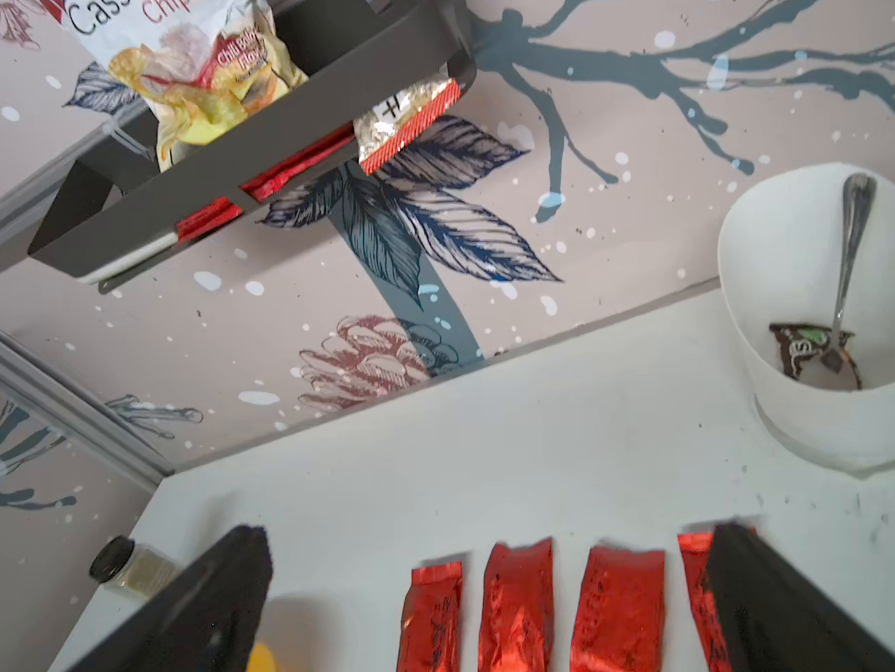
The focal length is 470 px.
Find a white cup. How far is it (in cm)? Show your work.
Pixel: (779, 247)
Endpoints: (798, 169), (888, 463)
Size in the image = √((888 - 798)² + (463 - 169)²) = 307 px
Actual size ≈ 20.2 cm
Distance = focal length × actual size / size in the image = 470 × 20.2 / 307 = 30.9 cm
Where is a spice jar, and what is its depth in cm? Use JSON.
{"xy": [130, 567], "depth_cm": 50.2}
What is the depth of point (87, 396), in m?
0.731
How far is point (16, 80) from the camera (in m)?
0.466
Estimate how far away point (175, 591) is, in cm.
7.3
